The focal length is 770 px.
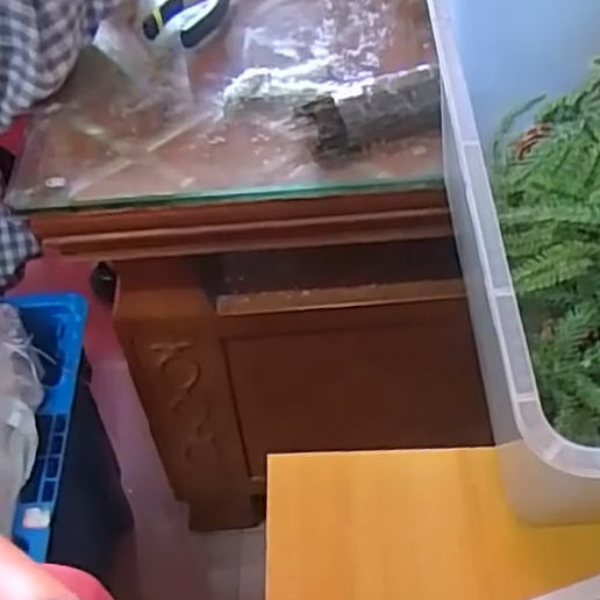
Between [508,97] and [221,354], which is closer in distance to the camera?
[508,97]

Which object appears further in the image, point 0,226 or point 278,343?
point 0,226

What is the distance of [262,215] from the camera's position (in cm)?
53.8

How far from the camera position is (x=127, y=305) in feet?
2.079

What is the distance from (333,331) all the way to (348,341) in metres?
0.022

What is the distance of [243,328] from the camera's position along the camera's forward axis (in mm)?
656

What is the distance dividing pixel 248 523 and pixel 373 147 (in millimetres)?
538

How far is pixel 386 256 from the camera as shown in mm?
647

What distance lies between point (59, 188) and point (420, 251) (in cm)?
28.6

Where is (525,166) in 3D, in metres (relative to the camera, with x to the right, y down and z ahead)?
(0.120, -0.069, 0.424)

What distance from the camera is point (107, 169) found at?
551 mm

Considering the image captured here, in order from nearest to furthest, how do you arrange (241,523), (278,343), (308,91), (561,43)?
(561,43) < (308,91) < (278,343) < (241,523)

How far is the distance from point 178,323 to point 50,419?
0.158 metres

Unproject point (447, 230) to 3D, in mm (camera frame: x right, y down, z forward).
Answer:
(105, -47, 562)

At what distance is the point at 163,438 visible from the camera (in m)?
0.774

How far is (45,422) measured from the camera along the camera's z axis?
0.686m

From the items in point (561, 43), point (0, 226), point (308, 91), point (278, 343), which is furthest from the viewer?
point (0, 226)

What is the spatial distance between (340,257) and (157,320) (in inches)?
6.36

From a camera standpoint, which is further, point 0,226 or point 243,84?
point 0,226

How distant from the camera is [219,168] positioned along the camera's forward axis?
54.6 centimetres

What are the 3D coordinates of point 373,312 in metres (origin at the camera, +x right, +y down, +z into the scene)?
(0.061, 0.012, 0.649)

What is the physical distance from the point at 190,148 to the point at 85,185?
0.078 meters

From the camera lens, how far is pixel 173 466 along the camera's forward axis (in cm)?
81.0
